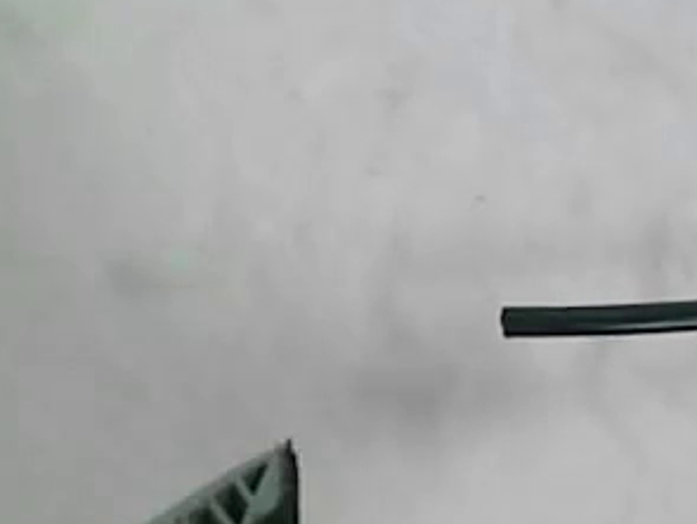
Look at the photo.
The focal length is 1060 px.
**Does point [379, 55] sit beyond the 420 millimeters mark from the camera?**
no

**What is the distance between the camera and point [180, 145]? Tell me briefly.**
Close to 171 millimeters.

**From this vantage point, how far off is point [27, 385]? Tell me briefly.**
Around 166 millimeters.

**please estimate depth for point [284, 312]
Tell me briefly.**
Somewhere near 164 millimeters.

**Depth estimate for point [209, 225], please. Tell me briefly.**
About 168 millimeters from the camera.

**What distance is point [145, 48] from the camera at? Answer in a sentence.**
It's 175 millimeters away.

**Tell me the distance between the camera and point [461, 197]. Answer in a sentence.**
It's 165 millimeters away.

